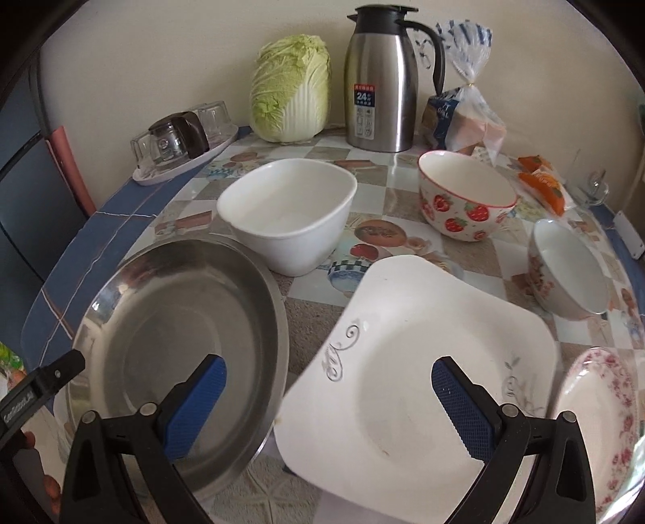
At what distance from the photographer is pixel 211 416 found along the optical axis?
5.64 inches

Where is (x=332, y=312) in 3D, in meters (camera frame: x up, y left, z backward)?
(-0.022, -0.005, -0.192)

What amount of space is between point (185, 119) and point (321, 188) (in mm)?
340

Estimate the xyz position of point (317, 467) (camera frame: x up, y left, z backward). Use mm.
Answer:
(-99, 5, -107)

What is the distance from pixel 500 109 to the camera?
0.322 m

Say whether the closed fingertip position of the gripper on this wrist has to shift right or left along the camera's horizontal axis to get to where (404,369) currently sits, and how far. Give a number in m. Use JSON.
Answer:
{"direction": "right", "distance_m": 0.052}

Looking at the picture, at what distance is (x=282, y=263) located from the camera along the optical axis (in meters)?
0.195

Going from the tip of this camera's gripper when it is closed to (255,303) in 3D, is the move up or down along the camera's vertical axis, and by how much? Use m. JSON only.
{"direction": "up", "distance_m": 0.022}

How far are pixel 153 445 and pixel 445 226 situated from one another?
261 mm

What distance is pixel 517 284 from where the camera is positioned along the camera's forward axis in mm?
195

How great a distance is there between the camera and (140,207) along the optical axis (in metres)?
0.324

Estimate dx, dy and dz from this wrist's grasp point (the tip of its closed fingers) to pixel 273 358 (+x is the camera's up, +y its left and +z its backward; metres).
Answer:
(-0.011, 0.034, -0.019)

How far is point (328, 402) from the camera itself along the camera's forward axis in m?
0.137

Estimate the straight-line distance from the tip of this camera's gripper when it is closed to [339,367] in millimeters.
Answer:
27

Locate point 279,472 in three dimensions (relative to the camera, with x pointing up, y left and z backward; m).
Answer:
(-0.119, 0.030, -0.121)

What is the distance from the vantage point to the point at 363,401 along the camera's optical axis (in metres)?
0.145

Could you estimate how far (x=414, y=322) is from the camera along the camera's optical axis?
174 millimetres

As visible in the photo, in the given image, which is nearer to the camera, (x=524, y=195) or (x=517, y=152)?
(x=524, y=195)

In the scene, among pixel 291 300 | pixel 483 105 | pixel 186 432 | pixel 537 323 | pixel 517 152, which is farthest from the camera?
pixel 517 152

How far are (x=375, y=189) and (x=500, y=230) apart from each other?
6.58 inches

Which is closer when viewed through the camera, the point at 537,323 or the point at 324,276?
the point at 537,323

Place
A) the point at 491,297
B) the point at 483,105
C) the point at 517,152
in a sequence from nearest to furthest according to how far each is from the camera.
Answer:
the point at 491,297, the point at 483,105, the point at 517,152

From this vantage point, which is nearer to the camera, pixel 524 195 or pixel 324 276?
pixel 324 276

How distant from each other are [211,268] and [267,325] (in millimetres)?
92

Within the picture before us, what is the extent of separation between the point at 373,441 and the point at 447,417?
52mm

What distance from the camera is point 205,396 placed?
0.079m

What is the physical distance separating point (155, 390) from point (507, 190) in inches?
15.14
